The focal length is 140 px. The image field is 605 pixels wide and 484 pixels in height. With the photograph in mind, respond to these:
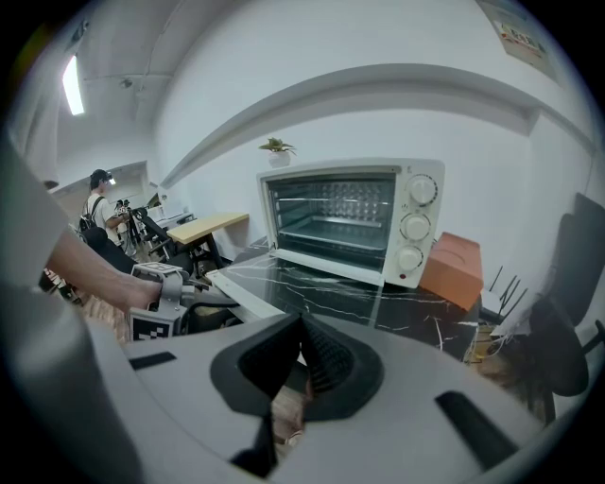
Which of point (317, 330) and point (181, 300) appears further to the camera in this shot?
point (181, 300)

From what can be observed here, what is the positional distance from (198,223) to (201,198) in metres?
0.704

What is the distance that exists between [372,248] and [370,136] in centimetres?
65.7

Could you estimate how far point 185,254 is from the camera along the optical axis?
112.5cm

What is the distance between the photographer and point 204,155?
1253 mm

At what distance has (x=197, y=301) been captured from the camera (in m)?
0.182

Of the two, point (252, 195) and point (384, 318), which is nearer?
point (384, 318)

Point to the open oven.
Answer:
(350, 218)

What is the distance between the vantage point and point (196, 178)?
150.3cm

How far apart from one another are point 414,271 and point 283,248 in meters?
0.352

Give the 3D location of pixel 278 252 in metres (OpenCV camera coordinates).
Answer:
(-0.084, 0.031, 0.441)

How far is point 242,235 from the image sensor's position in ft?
4.705

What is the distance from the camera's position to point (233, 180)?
46.43 inches

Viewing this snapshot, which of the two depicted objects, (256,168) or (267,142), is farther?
(256,168)

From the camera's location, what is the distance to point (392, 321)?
21.9cm

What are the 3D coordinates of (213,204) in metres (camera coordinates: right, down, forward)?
(-1.103, -0.462, 1.505)

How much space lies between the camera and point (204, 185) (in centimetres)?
145.9

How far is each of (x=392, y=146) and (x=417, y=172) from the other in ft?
1.927
